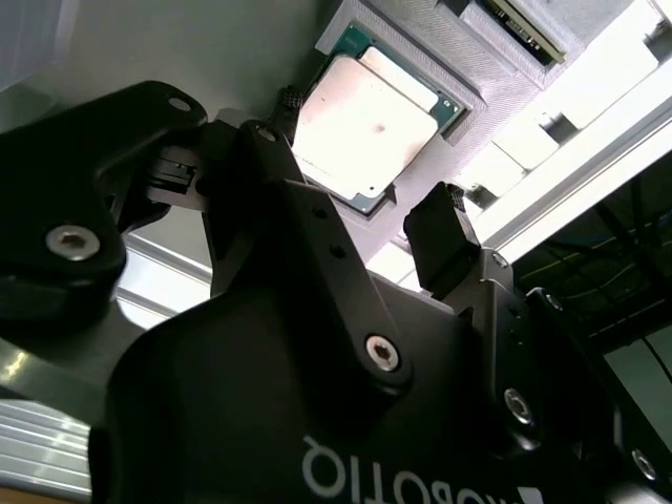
Input: Distance of the cpu located at <366, 111> relative to point <441, 270>, in cm? Format: JSON
Output: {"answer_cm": 6.1}
Input: I wonder if the cpu located at <366, 111> is further away from the camera than point <76, 138>. Format: JSON
Output: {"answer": true}
Input: Estimate depth: point <349, 159>. In cm, please. Format: JSON
Output: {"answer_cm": 15.7}
Input: Between point <349, 159> and point <293, 64>, how far is it, in cm? Format: JSON
Output: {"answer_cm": 3.8}
Input: Taking 8 cm as the threshold, is point <180, 164> beyond it from the camera? Format: JSON
Output: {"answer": true}
Input: Please compare point <360, 53> and point <365, 210> and say which is nearer to the camera. Format: JSON
Output: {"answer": "point <360, 53>"}
